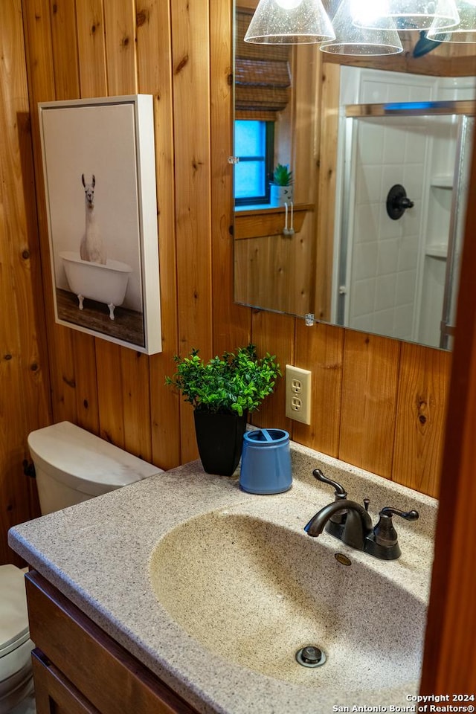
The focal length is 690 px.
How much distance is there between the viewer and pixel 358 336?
48.4 inches

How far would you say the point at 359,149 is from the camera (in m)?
1.15

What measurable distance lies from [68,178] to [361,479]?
105cm

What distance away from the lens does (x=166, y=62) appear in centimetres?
145

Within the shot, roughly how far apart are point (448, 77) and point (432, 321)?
0.36 meters

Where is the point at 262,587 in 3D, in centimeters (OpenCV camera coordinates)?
(4, 40, 121)

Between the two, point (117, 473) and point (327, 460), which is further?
point (117, 473)

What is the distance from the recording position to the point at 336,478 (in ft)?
4.29

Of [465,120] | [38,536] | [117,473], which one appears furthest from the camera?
[117,473]

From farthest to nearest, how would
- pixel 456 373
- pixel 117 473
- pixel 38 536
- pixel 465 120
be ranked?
pixel 117 473, pixel 38 536, pixel 465 120, pixel 456 373

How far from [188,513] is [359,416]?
1.18 feet

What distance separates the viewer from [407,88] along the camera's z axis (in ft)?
3.51

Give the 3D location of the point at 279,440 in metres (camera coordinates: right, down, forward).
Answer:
(0.08, 0.16, 1.32)

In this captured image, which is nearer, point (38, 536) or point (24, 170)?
point (38, 536)

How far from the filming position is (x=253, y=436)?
1.37 metres

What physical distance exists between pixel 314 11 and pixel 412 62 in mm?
217

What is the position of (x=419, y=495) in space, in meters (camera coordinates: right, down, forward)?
(0.31, 0.24, 1.19)

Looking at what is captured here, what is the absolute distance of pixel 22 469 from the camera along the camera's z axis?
210 centimetres

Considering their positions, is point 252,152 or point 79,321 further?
point 79,321

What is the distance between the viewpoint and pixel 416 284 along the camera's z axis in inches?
43.6

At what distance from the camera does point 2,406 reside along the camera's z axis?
2.03m

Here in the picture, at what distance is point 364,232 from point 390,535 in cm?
50

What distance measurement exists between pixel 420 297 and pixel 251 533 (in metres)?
0.52
